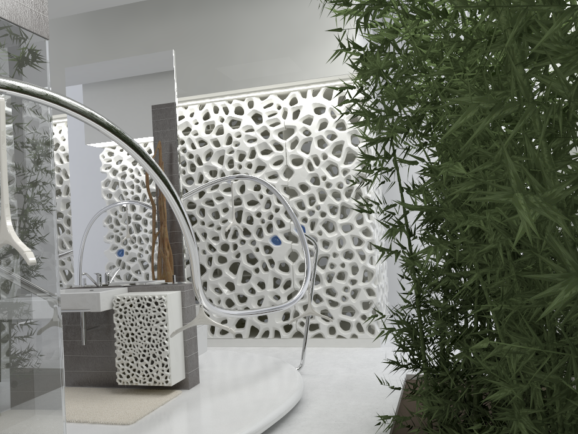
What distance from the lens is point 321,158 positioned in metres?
6.67

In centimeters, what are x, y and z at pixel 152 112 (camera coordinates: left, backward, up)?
(118, -477, 91)

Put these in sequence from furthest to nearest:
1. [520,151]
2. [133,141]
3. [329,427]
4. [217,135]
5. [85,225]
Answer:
1. [217,135]
2. [85,225]
3. [329,427]
4. [133,141]
5. [520,151]

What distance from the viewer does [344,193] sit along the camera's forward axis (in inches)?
260

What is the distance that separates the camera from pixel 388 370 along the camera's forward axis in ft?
17.6

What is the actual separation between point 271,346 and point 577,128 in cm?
562

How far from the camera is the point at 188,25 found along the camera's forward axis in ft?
22.1

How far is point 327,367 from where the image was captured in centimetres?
561

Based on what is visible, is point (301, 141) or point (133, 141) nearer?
point (133, 141)

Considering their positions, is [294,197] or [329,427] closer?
[329,427]

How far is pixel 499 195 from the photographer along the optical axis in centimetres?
113

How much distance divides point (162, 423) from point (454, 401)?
1.90 m

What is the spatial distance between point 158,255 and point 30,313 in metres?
1.90

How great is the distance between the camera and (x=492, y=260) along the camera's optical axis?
82.4 inches

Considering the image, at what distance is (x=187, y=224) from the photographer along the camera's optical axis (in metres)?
2.84

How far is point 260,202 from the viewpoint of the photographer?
6856 mm

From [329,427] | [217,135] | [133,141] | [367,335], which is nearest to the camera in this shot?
[133,141]

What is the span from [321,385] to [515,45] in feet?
13.4

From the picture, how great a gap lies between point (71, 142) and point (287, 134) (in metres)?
2.98

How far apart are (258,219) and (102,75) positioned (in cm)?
267

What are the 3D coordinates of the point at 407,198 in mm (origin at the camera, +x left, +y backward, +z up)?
(-1830, -8591, 290)

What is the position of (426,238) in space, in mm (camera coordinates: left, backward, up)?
(-936, -3793, -149)

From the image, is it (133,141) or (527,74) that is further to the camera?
(133,141)
